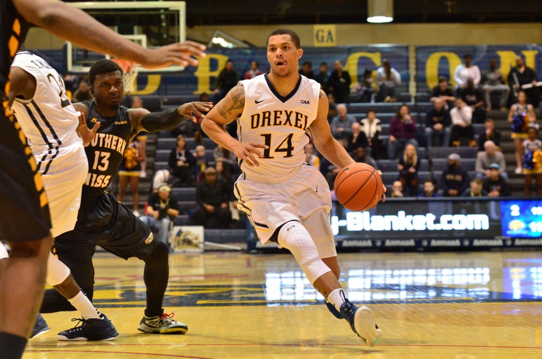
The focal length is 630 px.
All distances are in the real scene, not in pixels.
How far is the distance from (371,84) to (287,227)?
16179 mm

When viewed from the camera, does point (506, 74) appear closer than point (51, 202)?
No

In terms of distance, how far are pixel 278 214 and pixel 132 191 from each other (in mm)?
11521

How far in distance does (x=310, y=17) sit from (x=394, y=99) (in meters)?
7.53

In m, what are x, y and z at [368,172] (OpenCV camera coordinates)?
(0.79, -0.06, 5.11)

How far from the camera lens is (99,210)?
4.88 metres

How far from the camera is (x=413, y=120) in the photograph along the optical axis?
18172 mm

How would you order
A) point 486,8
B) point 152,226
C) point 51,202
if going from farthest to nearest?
point 486,8, point 152,226, point 51,202

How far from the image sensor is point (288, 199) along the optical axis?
4887 mm

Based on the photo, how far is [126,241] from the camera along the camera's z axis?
496 cm

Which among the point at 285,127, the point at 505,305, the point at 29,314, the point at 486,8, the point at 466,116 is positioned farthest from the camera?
the point at 486,8

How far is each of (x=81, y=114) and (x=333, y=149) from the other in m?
2.07

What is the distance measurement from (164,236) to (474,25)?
1632cm

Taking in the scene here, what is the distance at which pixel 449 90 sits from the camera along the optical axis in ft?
63.6

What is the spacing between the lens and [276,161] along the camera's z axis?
4.96 m

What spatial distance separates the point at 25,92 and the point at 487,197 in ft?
39.5

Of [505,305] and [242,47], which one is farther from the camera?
[242,47]

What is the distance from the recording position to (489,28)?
2441cm

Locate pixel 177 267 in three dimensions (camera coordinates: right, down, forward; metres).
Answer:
(-1.56, 1.47, 10.50)

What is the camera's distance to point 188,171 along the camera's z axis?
16500 mm

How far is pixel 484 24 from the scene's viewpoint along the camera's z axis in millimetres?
24359

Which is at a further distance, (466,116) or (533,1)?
(533,1)

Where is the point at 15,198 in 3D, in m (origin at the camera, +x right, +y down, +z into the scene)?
(-1.03, 0.08, 2.54)
